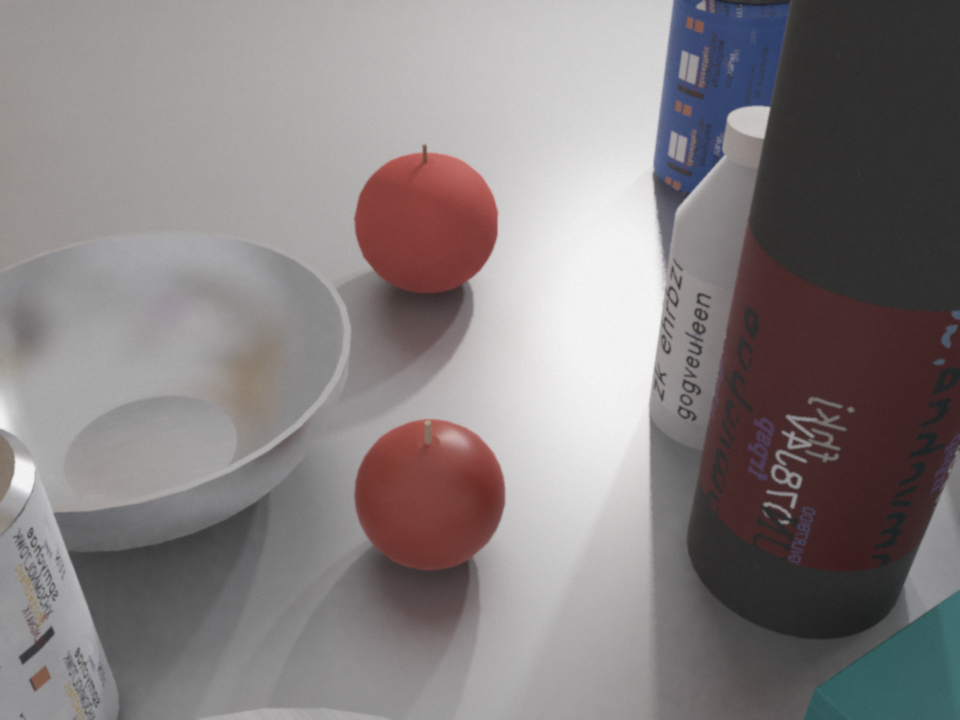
3D distance between the surface at x=757, y=259 and the bowl seen at x=166, y=378 (centimeters) = 30.6
nearest pick (the bowl seen at x=166, y=378, the surface at x=27, y=647) = surface at x=27, y=647
measured depth of the surface at x=179, y=468 (centimeters) = 45.5
camera-to-surface at x=838, y=701 distance (centimeters) = 33.4
depth at the surface at x=145, y=489 (centimeters) = 44.4
camera-to-surface at x=757, y=259 distance (centimeters) = 32.4
